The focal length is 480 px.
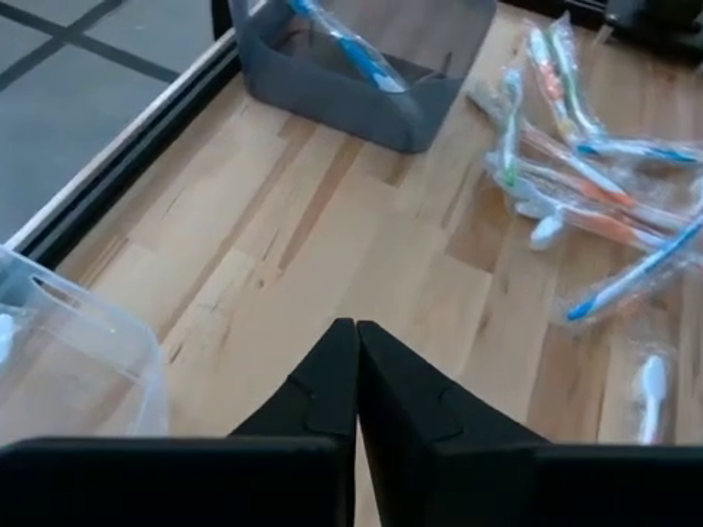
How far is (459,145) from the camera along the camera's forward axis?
16.81 inches

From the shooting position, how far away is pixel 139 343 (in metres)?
0.289

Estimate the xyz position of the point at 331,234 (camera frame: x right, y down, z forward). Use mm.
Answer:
(-16, -21, 356)

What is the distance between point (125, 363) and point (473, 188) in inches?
11.62

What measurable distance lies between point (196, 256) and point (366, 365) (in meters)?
0.269

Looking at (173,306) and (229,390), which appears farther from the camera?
(173,306)

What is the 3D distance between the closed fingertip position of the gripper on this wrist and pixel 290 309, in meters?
0.213

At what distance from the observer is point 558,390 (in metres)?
0.313

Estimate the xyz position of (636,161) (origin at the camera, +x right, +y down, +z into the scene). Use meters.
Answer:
(0.240, -0.086, 0.421)

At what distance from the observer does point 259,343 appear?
0.302 meters

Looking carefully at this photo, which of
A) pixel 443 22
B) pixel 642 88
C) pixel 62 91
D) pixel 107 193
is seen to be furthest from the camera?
pixel 62 91

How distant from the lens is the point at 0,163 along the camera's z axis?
1420 mm

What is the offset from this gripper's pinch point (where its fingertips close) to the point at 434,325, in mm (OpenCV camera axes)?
(54, 22, 217)

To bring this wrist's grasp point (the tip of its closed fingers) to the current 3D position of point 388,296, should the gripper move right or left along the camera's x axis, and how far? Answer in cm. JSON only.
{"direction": "right", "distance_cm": 2.4}

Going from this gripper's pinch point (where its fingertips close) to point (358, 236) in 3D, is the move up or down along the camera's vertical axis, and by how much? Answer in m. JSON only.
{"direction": "up", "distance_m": 0.040}

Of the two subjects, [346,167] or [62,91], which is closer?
[346,167]

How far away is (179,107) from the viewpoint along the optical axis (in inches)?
15.25

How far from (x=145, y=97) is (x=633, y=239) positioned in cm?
172.0

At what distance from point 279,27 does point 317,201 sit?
0.634ft

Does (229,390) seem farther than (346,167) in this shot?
No

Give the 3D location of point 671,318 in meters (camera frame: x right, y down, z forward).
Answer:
(0.227, 0.039, 0.355)

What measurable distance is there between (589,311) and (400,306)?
0.422 feet

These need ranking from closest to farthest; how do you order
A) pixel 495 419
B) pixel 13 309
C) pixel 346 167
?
pixel 495 419
pixel 13 309
pixel 346 167

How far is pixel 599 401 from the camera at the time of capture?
1.026 ft

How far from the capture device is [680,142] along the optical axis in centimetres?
45.9

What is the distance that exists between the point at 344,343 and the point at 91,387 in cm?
24.3

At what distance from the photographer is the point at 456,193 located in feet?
1.297
